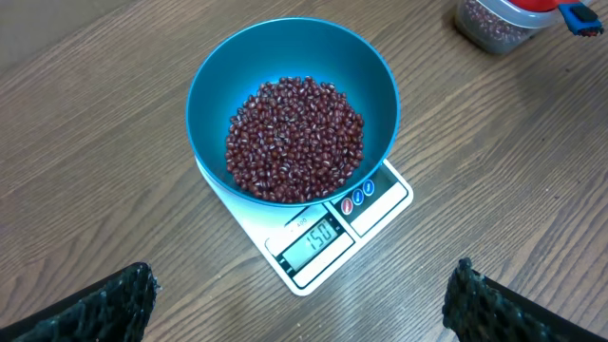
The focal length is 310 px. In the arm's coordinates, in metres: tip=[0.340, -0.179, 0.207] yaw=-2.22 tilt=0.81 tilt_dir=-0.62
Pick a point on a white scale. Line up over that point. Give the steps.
White scale: at (307, 238)
Where the gripper would land: (309, 284)
Gap right in the image ~ -0.003 m
Gap up in the image ~ 0.040 m
Image right, in the arm's axes = (cos(yaw), sin(yaw)) = (cos(-2.22), sin(-2.22)) = (-0.605, -0.797)
Image up, in the arm's axes = (-sin(yaw), cos(yaw)) = (0.797, -0.605)
Move = gap right * image right + gap up * image up = -0.003 * (-0.605, -0.797) + 0.040 * (0.797, -0.605) = (0.034, -0.022) m
Goal = tip + move = (0.340, -0.179) + (0.034, -0.022) = (0.374, -0.201) m
Distance to move = sqrt(0.034**2 + (-0.022)**2) = 0.040 m
Lined up before moving (within 0.02 m)? 0.040 >= 0.02, so no
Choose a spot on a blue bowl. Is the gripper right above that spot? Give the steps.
Blue bowl: at (288, 47)
Where the gripper would land: (309, 284)
Gap right in the image ~ -0.020 m
Gap up in the image ~ 0.205 m
Image right, in the arm's axes = (cos(yaw), sin(yaw)) = (cos(-2.22), sin(-2.22)) = (-0.605, -0.797)
Image up, in the arm's axes = (-sin(yaw), cos(yaw)) = (0.797, -0.605)
Move = gap right * image right + gap up * image up = -0.020 * (-0.605, -0.797) + 0.205 * (0.797, -0.605) = (0.175, -0.108) m
Goal = tip + move = (0.340, -0.179) + (0.175, -0.108) = (0.515, -0.287) m
Distance to move = sqrt(0.175**2 + (-0.108)**2) = 0.206 m
Lined up (within 0.02 m)? 0.206 >= 0.02, so no
